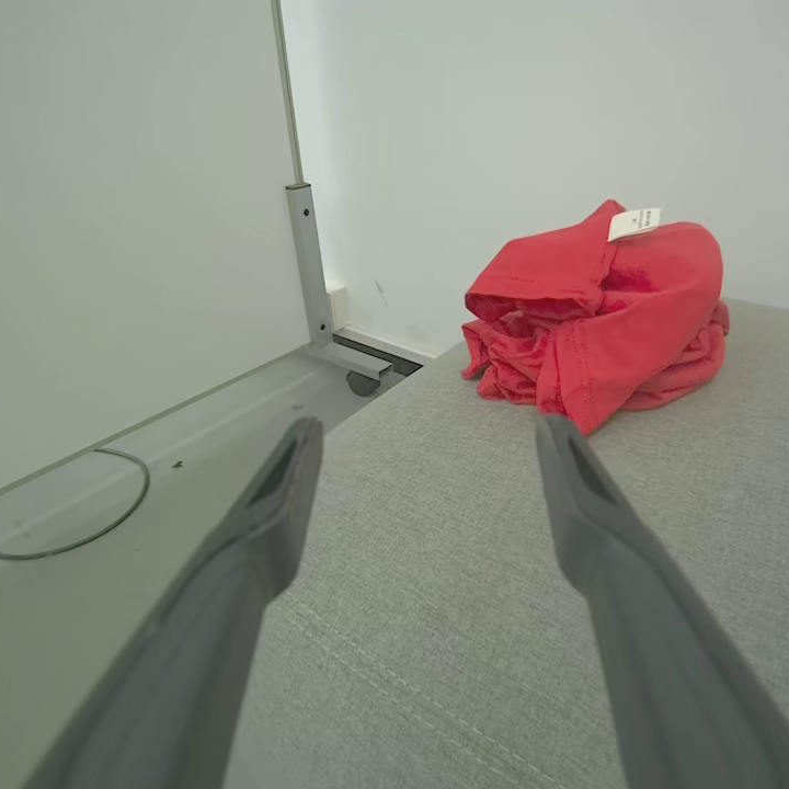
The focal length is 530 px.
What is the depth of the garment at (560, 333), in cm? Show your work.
Real size: about 18.0 cm
Opposite edges: (463, 374), (721, 267)
Size in pixels = sqrt((721 - 463)^2 + (374 - 267)^2) = 279 px
Depth = focal length * real size / size in pixels = 530 * 18.0 / 279 = 34.2 cm
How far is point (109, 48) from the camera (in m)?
0.640
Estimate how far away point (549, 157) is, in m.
0.740
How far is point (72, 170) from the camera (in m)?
0.653
